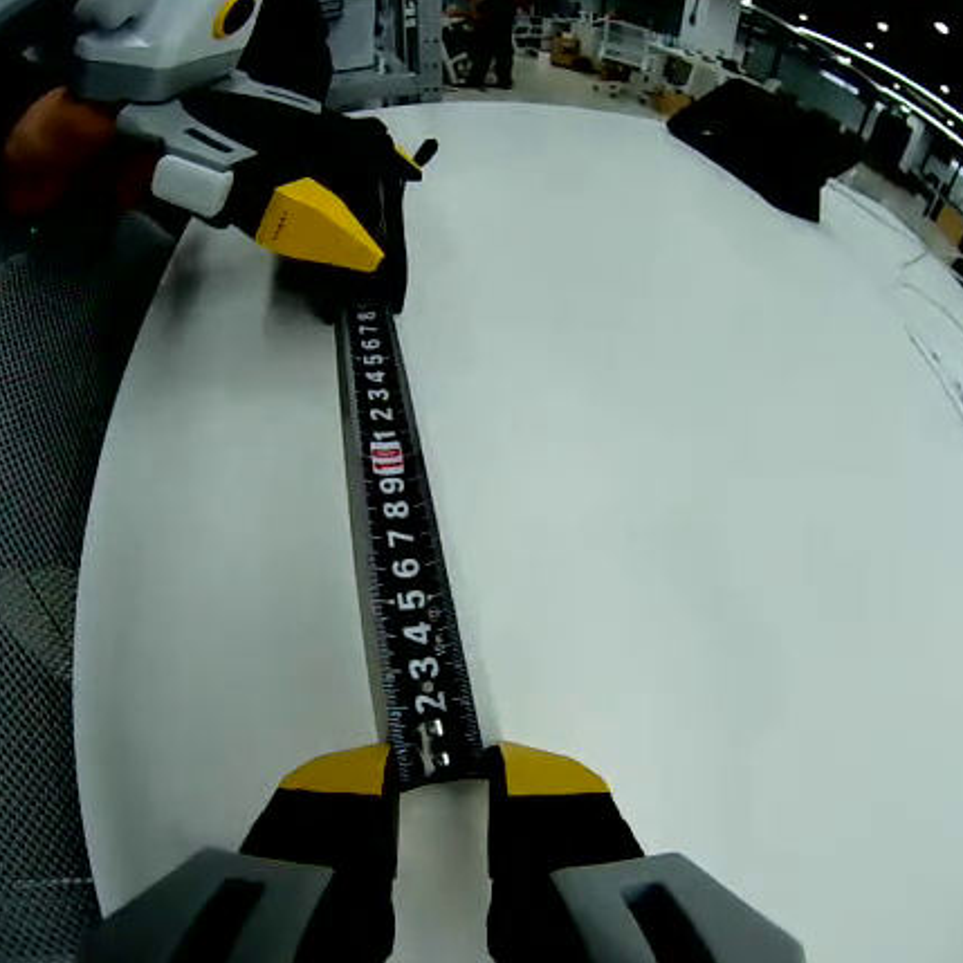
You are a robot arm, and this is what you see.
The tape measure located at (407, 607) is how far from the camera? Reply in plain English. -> I'd estimate 126 millimeters.
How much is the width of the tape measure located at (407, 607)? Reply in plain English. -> 24 millimeters wide.
